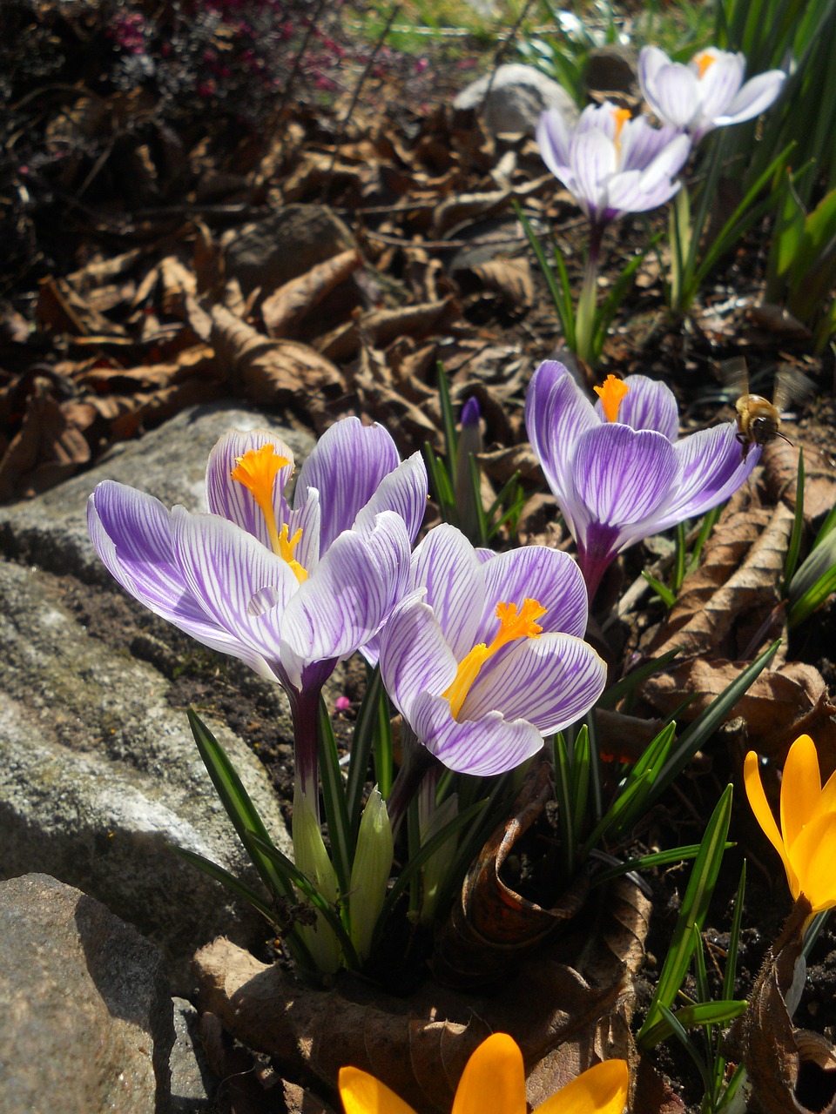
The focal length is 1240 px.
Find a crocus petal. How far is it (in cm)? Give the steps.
Pixel: (154, 567)
Edge pixels: (94, 492), (270, 679)
Size in the image = √((270 - 94)² + (679 - 492)²) = 257 px
True size ≈ 5.4 cm
Depth = focal length · true size / size in the image = 1240 · 5.4 / 257 = 26.1 cm
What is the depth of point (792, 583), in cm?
38.0
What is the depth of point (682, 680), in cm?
35.5
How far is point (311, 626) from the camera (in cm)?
24.8
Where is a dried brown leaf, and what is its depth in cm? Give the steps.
Pixel: (732, 596)
Edge pixels: (689, 656), (787, 508)
Size in the image = √((787 - 689)² + (656 - 508)²) = 178 px
True size ≈ 5.5 cm
Depth = focal length · true size / size in the image = 1240 · 5.5 / 178 = 38.3 cm
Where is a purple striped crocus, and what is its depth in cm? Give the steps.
Pixel: (274, 555)
Edge pixels: (114, 575), (414, 535)
Size in the image = √((414 - 114)² + (575 - 535)²) = 303 px
True size ≈ 6.4 cm
Depth = focal length · true size / size in the image = 1240 · 6.4 / 303 = 26.2 cm
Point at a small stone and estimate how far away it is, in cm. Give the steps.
Pixel: (514, 99)
Edge pixels: (454, 100), (572, 99)
Size in the image = √((572 - 454)² + (100 - 99)²) = 118 px
True size ≈ 7.5 cm
Depth = focal length · true size / size in the image = 1240 · 7.5 / 118 = 78.8 cm
